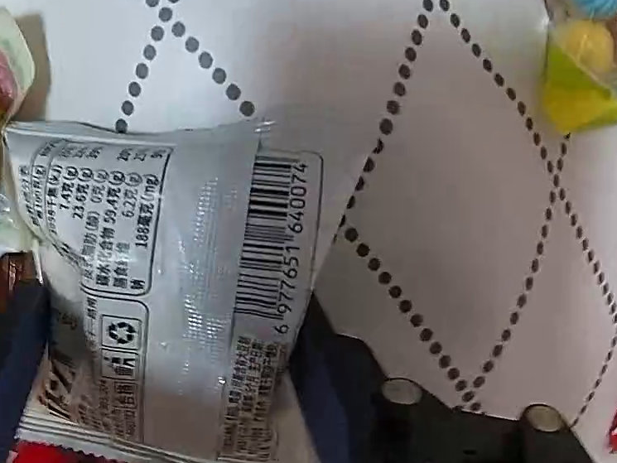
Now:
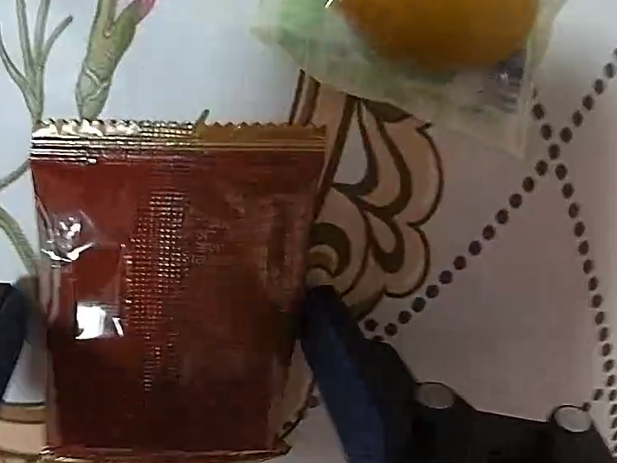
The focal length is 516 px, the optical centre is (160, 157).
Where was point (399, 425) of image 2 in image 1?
on the gripper
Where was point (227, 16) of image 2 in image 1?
out of view
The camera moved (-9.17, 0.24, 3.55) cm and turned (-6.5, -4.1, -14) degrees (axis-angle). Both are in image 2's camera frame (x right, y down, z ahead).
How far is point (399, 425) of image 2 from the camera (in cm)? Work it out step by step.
Match in image 1: it moves with the camera, so can't triangulate
Depth: about 6.4 cm
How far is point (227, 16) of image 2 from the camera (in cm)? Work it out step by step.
Match in image 1: out of view, so can't triangulate
Depth: about 9.2 cm
